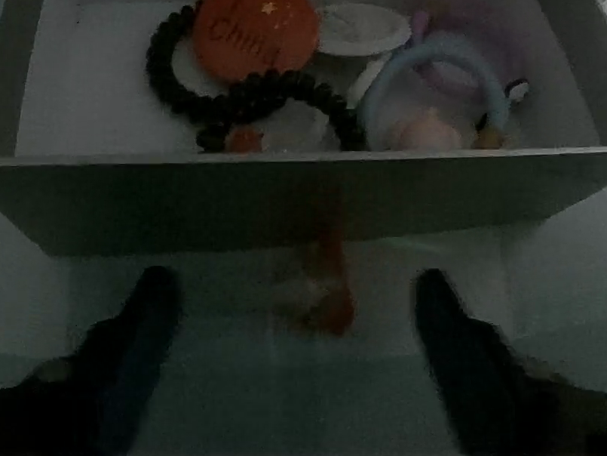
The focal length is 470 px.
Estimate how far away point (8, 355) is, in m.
0.103
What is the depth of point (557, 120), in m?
0.154
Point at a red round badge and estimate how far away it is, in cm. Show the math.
Position in the image: (254, 26)
Edges: (192, 39), (316, 15)
Span in pixels = √((316 − 192)² + (39 − 15)²) = 126 px
True span ≈ 4.2 cm
Depth = focal length × true span / span in pixels = 470 × 4.2 / 126 = 15.7 cm
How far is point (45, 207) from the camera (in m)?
0.084
